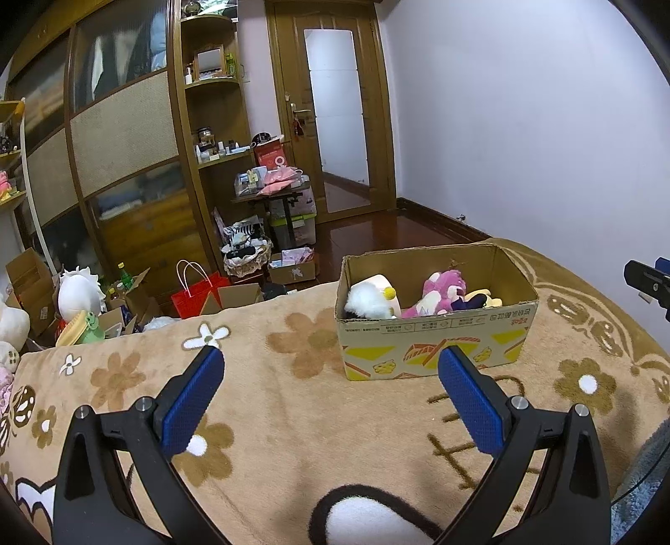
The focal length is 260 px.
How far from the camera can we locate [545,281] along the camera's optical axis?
408 mm

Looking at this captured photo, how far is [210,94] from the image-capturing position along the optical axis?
3.537 ft

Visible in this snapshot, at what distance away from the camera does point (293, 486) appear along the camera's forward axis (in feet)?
0.651

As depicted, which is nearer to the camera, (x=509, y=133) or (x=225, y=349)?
(x=225, y=349)

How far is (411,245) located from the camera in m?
1.639

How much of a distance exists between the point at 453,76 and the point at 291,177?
1.238m

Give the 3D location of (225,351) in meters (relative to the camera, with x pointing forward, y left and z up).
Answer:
(0.390, 0.177, -0.128)

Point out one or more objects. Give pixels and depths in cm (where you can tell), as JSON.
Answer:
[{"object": "pink plush", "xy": [444, 289], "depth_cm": 34.0}, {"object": "basket", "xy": [245, 256], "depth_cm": 124.7}, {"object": "tan flowered blanket", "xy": [293, 403], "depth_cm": 29.6}, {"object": "white fluffy toy", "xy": [369, 302], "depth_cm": 29.9}, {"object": "cardboard box", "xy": [436, 356]}, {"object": "door", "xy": [335, 126], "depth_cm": 183.0}]

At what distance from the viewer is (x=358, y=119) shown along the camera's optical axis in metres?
1.833

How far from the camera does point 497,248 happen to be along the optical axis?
334mm

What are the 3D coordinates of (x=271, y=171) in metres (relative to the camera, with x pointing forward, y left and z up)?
(1.225, 0.305, 0.523)

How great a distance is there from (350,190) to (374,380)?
79.27 inches

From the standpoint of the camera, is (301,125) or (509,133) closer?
(509,133)

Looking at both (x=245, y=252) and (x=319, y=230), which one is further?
(x=319, y=230)

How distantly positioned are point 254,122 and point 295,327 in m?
1.683

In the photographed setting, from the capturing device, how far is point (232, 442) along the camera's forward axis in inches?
9.75

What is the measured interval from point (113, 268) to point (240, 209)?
35.02 inches

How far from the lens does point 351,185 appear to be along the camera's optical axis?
211.7cm
